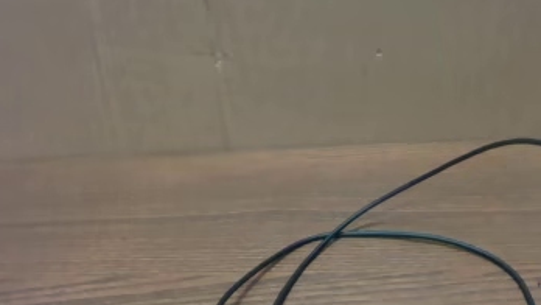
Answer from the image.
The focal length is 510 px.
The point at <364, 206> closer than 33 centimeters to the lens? no
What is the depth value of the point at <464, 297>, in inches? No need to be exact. 14 inches
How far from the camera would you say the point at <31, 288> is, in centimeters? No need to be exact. 44 centimeters
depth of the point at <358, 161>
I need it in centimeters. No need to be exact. 59 centimeters
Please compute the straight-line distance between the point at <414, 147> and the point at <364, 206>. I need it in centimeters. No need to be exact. 16 centimeters
